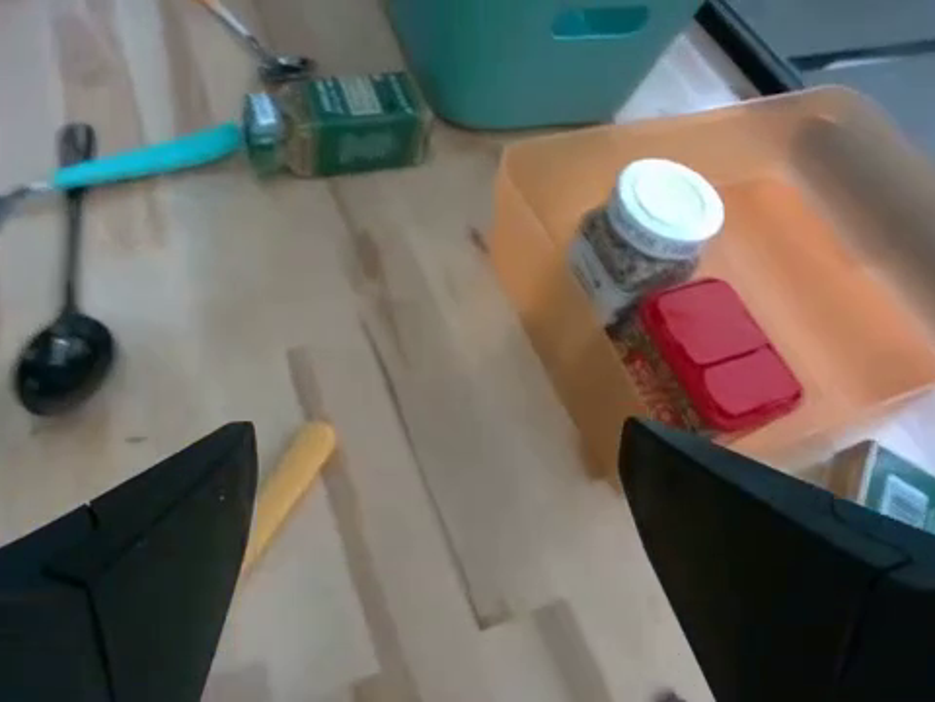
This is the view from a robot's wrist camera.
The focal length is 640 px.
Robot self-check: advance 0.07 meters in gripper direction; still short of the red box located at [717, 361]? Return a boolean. true
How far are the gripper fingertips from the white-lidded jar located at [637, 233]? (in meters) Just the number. 0.179
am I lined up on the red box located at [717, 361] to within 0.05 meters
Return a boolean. false
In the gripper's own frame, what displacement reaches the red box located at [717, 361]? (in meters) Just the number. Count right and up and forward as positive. [0.117, -0.038, 0.137]
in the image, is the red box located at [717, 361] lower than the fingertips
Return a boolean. false
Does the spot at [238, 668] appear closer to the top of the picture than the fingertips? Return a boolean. false
